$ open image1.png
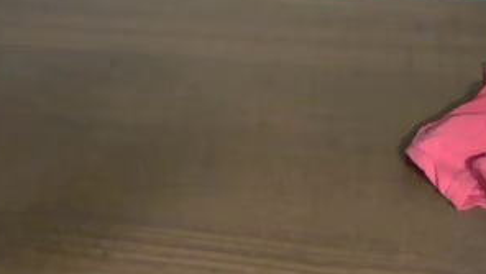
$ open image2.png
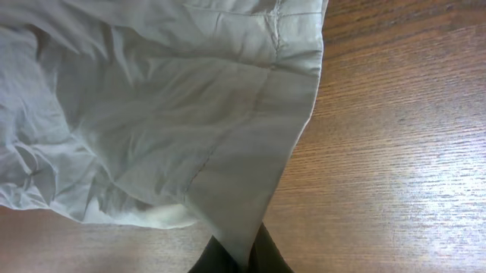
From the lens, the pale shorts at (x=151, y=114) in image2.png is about 0.214 m away.
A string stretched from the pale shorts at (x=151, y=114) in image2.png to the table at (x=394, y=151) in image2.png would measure 0.198 m.
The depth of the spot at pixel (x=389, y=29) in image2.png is 0.163 m.
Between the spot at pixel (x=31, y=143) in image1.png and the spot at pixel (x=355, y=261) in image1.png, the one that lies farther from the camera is the spot at pixel (x=31, y=143) in image1.png.
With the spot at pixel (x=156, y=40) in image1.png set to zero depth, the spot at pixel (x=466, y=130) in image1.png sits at -0.174 m.
